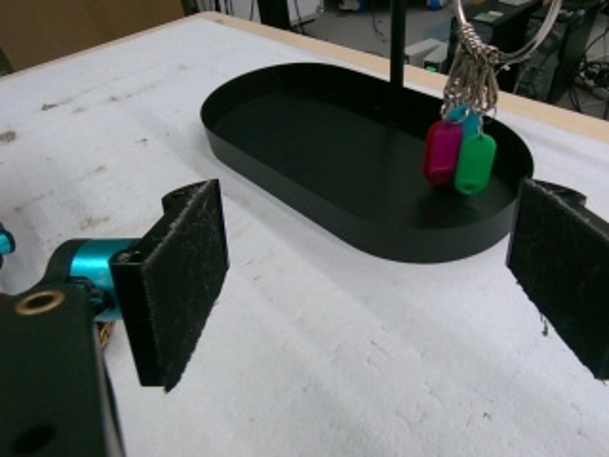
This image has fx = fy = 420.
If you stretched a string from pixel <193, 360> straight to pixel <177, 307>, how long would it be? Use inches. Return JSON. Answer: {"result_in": 6.1}
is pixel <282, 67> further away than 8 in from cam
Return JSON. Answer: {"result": true}
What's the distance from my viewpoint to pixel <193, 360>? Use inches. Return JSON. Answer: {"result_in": 8.9}
